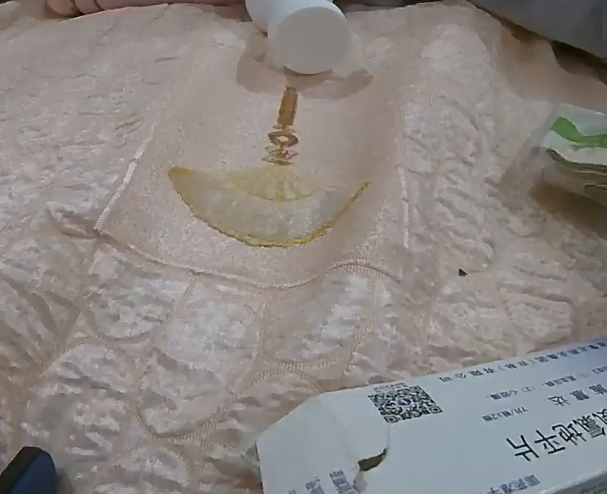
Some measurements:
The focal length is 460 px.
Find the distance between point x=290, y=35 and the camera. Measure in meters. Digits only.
0.200
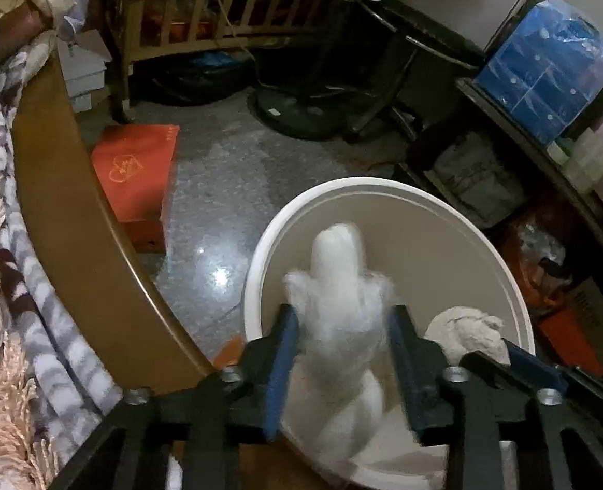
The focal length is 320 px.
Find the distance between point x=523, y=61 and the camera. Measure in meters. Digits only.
0.564
